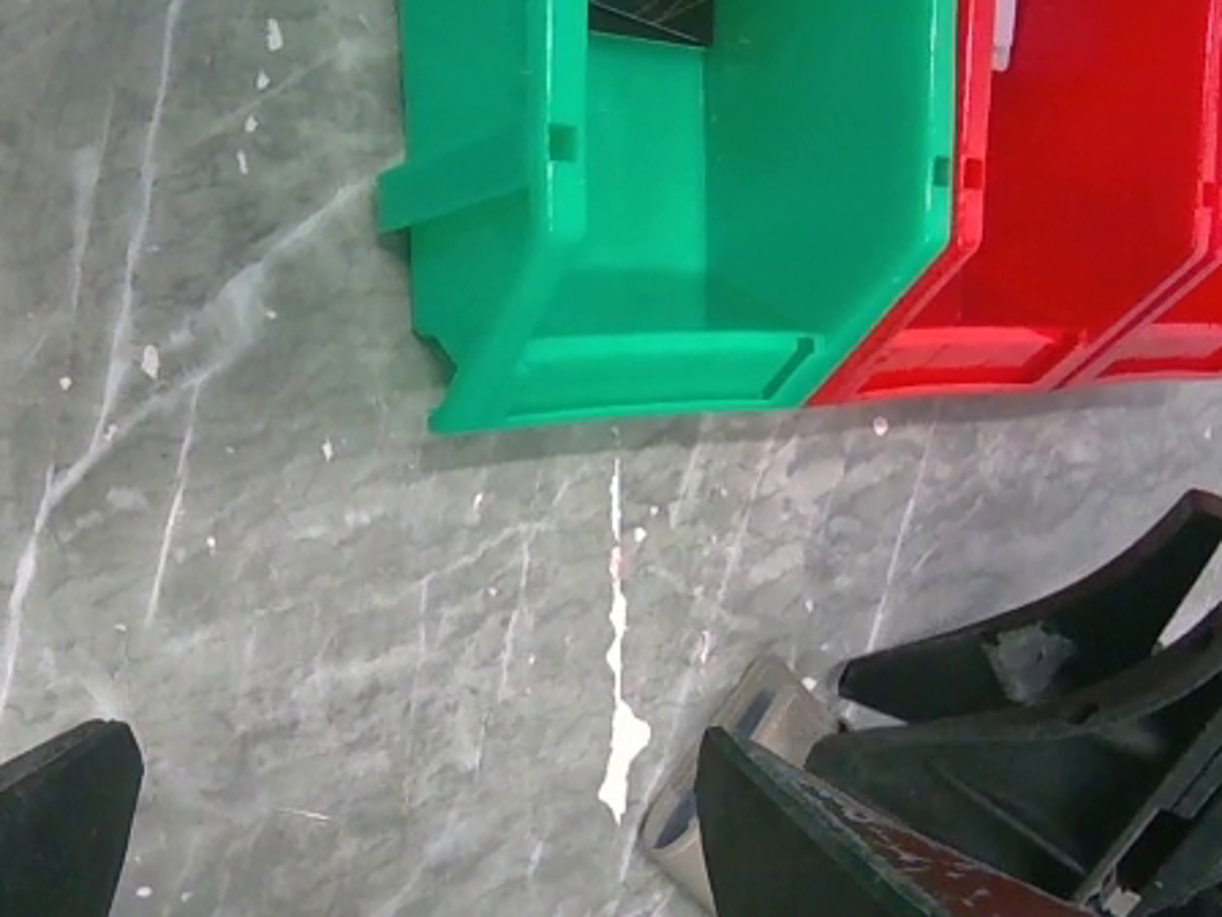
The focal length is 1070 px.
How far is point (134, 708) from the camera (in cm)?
26.0
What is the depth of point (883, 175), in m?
0.265
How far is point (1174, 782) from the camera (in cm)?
25.9
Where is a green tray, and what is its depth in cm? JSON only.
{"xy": [654, 229], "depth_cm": 31.3}
